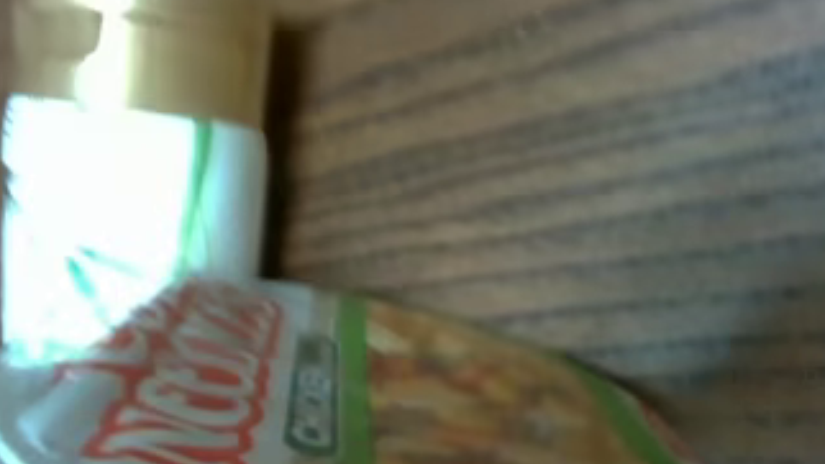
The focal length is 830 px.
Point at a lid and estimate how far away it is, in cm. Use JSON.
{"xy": [142, 34], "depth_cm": 14.8}
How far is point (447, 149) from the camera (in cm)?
16.5
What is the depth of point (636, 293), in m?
0.148
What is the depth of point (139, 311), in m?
0.149
